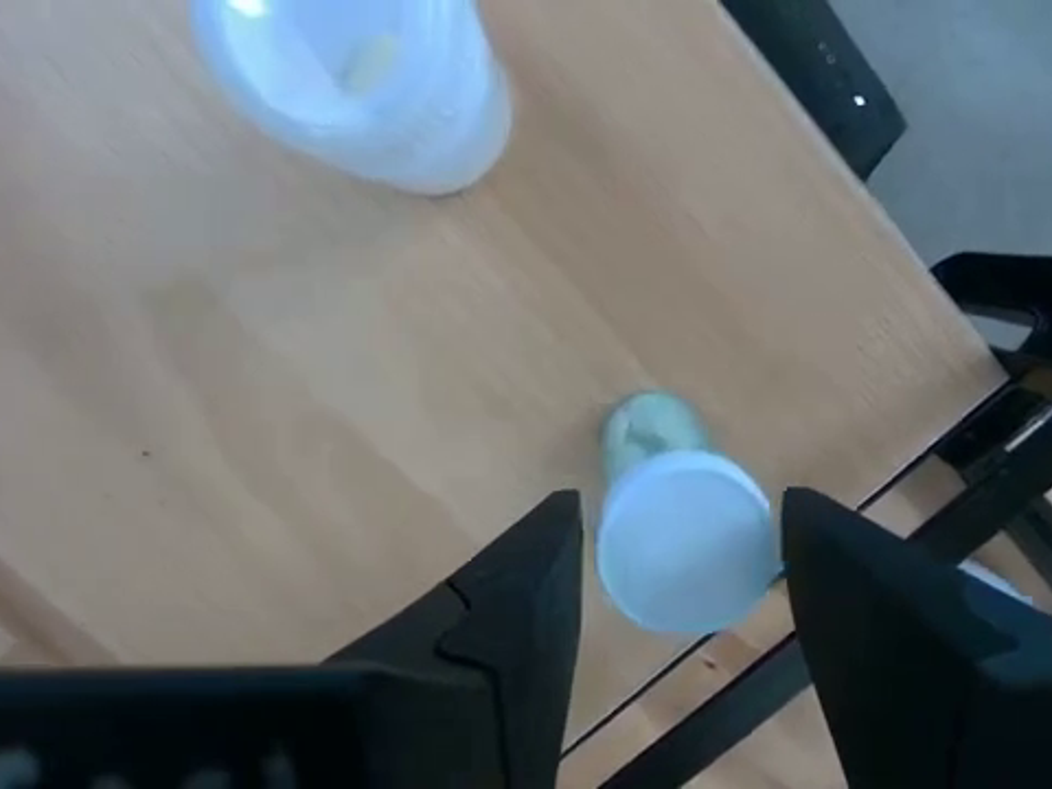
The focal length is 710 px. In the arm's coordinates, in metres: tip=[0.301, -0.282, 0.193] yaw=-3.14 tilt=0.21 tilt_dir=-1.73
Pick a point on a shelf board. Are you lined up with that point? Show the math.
Shelf board: pixel (242, 441)
Going straight down, the gripper lands at: (693, 514)
Offset right in the picture ≈ -0.094 m
Offset up in the picture ≈ 0.000 m
Picture right, in the arm's axes = (cos(yaw), sin(yaw)) = (cos(-3.14), sin(-3.14)) = (-1.000, -0.002)
Picture up, in the arm's axes = (-sin(yaw), cos(yaw)) = (0.002, -1.000)
Move = offset right × picture right + offset up × picture up = -0.094 × (-1.000, -0.002) + 0.000 × (0.002, -1.000) = (0.094, 0.000) m
Target = tip + move = (0.301, -0.282) + (0.094, 0.000) = (0.395, -0.282) m
Distance to move = √(0.094² + 0.000²) = 0.094 m
Lined up (within 0.02 m)? 0.094 ≥ 0.02, so no
